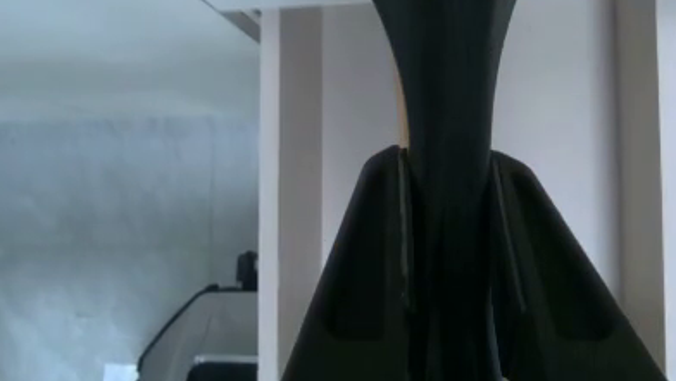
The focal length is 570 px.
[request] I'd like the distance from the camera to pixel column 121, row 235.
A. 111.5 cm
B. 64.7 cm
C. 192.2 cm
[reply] A
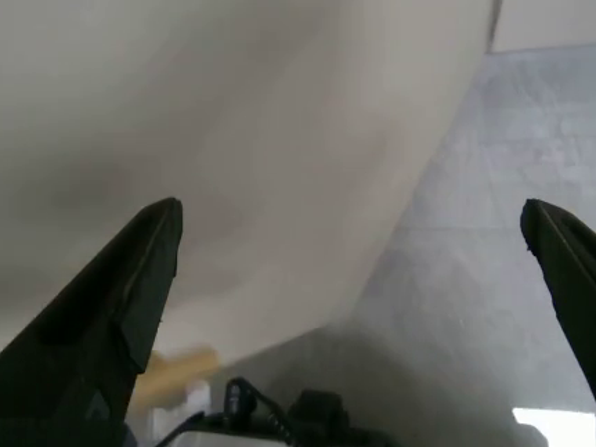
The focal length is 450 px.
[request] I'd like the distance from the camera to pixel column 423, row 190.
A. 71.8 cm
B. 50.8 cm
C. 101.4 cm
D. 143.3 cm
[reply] A
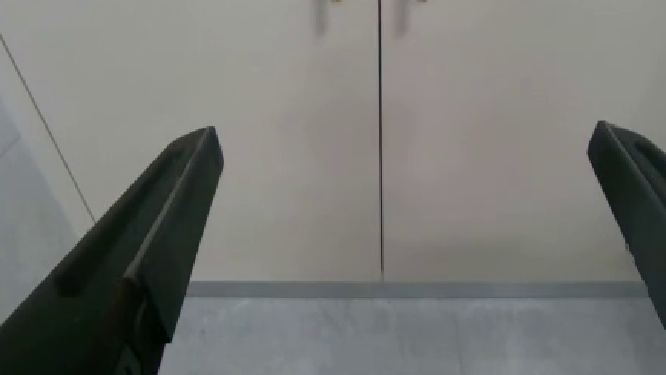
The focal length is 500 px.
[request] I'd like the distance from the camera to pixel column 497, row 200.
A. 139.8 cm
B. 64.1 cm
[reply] B
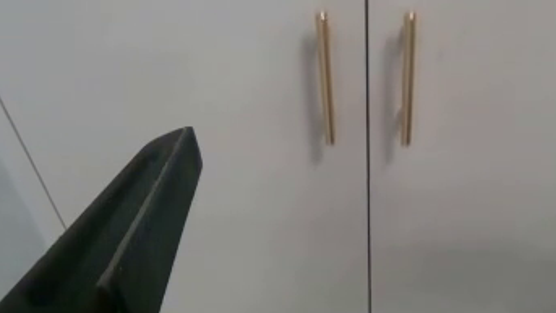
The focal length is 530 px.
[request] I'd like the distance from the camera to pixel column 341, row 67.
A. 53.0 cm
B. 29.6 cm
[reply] A
